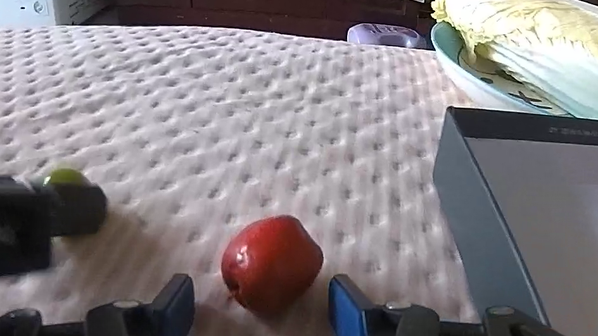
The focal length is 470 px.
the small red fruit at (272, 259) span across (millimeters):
35
